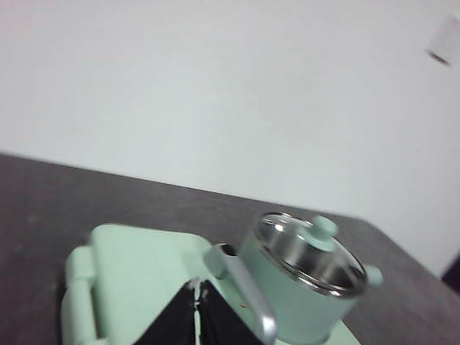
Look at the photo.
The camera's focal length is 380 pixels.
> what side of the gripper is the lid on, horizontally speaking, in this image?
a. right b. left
a
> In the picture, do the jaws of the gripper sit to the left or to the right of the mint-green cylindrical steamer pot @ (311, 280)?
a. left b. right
a
